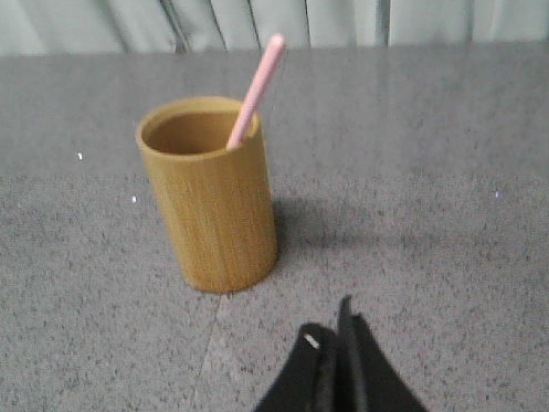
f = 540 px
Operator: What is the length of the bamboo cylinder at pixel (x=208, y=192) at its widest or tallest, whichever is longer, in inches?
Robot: 5.7 in.
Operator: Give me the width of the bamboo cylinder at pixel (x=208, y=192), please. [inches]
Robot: Roughly 3.1 in.
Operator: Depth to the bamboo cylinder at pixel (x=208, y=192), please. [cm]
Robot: 35.2 cm, roughly.
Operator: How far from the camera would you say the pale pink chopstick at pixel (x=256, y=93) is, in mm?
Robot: 309 mm.
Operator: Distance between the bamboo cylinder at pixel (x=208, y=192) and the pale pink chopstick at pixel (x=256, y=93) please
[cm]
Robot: Roughly 7.9 cm.
